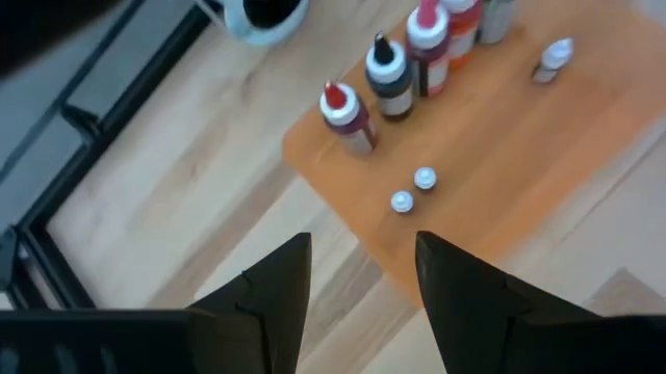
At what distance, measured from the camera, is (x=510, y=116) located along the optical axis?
1.018 ft

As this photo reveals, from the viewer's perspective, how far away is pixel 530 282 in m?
0.29

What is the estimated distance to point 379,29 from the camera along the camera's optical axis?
359mm

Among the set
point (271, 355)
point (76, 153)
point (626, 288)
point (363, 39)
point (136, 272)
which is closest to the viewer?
point (271, 355)

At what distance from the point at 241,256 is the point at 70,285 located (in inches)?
9.06

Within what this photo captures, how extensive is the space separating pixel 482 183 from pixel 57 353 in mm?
320

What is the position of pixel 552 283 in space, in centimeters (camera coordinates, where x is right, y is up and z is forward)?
(18.3, -7.9, 28.2)

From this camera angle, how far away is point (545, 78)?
0.973ft

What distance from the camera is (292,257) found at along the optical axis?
0.09 meters

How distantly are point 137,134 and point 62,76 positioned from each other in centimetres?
15.1

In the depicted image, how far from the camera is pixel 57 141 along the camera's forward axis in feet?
1.44

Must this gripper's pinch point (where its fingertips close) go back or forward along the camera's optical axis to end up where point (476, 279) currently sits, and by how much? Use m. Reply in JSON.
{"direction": "back", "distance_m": 0.039}

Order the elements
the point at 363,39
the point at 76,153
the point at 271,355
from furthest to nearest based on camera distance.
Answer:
the point at 76,153 > the point at 363,39 > the point at 271,355

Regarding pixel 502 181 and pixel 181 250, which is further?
pixel 181 250

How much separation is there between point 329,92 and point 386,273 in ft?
0.58

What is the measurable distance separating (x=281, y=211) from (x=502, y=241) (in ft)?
0.70

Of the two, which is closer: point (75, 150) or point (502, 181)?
point (502, 181)

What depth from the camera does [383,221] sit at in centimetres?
32.7

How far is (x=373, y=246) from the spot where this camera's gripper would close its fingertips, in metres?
0.22

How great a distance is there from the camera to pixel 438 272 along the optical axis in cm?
8.5

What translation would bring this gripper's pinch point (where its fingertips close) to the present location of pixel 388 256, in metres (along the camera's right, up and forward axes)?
(0.041, -0.044, 0.211)

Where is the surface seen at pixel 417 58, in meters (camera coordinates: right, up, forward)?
(0.064, 0.103, 0.262)

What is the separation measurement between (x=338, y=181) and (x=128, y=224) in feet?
0.88

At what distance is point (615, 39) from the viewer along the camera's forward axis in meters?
0.30

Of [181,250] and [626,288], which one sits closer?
[626,288]

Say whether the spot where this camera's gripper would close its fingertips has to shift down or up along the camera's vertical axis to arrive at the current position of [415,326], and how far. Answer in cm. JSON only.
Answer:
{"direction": "down", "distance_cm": 10.5}

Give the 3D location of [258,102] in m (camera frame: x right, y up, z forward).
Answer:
(-0.087, 0.100, 0.384)
